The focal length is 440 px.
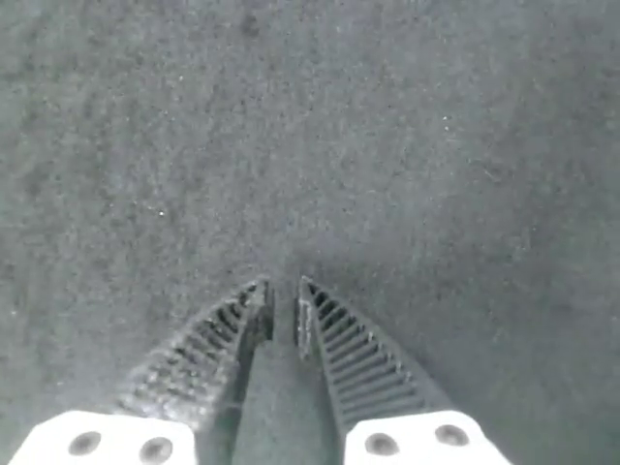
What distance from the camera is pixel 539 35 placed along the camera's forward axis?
143 millimetres

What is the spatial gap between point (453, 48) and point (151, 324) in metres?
0.131

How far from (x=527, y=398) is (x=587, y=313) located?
0.105 ft

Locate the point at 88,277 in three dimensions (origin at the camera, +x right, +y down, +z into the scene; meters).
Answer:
(-0.068, 0.016, 0.140)

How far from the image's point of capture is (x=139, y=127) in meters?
0.144

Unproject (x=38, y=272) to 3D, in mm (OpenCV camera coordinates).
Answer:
(-84, 15, 140)

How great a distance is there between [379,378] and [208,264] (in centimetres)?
6.8

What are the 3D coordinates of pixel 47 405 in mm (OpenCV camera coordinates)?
(-79, 56, 137)

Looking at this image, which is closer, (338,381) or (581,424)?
(338,381)

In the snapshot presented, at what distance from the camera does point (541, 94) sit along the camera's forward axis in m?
0.142

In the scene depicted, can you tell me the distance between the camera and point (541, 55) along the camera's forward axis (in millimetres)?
143

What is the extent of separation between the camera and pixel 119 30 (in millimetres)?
147

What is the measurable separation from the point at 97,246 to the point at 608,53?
0.176 m

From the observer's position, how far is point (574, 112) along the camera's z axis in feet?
0.462

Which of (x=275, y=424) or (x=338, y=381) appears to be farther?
(x=275, y=424)

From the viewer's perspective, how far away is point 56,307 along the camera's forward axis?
139 millimetres

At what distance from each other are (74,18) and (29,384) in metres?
0.120

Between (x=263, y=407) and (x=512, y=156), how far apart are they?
0.109 meters

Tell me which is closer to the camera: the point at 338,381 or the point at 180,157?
the point at 338,381

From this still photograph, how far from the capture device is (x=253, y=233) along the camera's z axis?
0.140 meters

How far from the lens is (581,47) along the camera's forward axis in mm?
142
